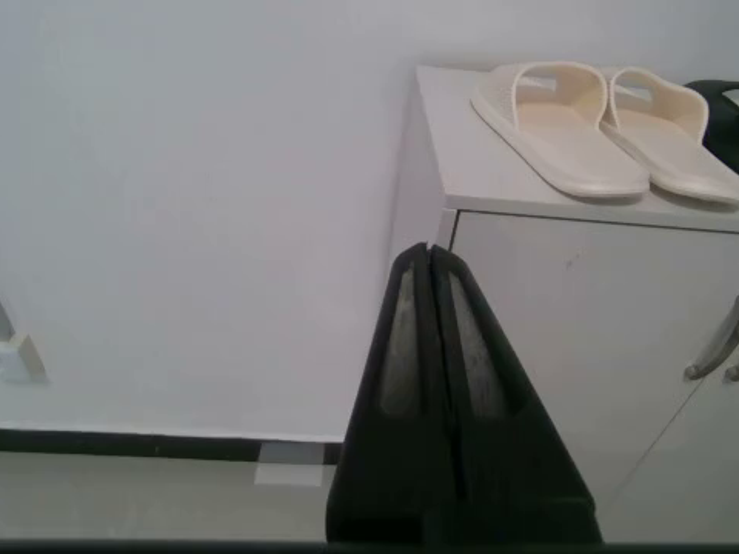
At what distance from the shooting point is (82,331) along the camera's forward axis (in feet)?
2.682

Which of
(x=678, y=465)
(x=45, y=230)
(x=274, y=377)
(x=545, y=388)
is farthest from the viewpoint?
(x=274, y=377)

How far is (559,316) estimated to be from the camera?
0.405 metres

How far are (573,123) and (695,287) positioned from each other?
0.168 metres

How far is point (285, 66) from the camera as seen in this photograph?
59.4cm

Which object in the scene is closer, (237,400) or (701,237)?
(701,237)

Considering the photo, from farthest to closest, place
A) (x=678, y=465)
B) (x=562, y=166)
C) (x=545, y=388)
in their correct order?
1. (x=678, y=465)
2. (x=545, y=388)
3. (x=562, y=166)

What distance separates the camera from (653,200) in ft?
1.184

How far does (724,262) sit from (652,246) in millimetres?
68

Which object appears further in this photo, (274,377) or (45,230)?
(274,377)

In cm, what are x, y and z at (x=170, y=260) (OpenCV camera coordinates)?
(-29.0, -2.3, 74.1)

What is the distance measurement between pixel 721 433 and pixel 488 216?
0.408 meters

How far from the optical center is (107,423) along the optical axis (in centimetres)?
95.7

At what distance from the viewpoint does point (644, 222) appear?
35.5cm

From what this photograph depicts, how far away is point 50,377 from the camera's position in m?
0.879

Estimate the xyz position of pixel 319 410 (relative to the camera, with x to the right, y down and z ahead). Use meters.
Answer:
(-0.095, 0.252, 0.950)

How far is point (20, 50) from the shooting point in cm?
57.9

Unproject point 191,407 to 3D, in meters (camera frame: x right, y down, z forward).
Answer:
(-0.328, 0.241, 0.933)

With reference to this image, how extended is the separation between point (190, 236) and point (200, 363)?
0.842 ft

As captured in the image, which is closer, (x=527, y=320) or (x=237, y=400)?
(x=527, y=320)

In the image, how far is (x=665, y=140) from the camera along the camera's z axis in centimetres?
40.8

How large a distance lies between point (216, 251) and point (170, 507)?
545mm

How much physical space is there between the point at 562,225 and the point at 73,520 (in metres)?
1.004
